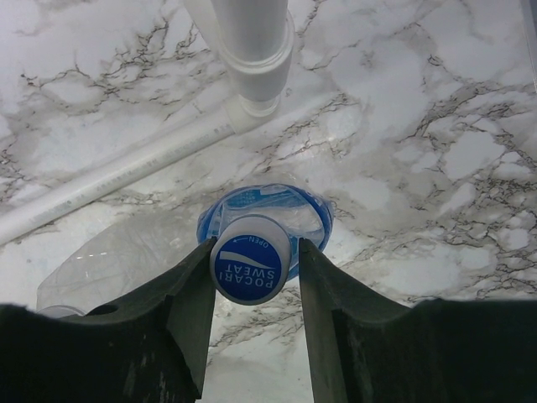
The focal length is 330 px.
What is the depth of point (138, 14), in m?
0.301
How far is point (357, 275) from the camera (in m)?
0.331
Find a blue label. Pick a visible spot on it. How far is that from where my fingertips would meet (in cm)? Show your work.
Where the fingertips would meet: at (258, 247), depth ≈ 14.9 cm
Blue label: at (247, 262), depth ≈ 12.7 cm
Ahead = object depth - fingertip depth = 12.7 - 14.9 = -2.2 cm
Right of the fingertips ≈ -0.3 cm
Down from the fingertips ≈ 0.3 cm
Distance = √(ahead² + right² + down²) = √((-2.2)² + (-0.3)² + 0.3²) = 2.2 cm
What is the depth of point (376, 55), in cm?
30.2
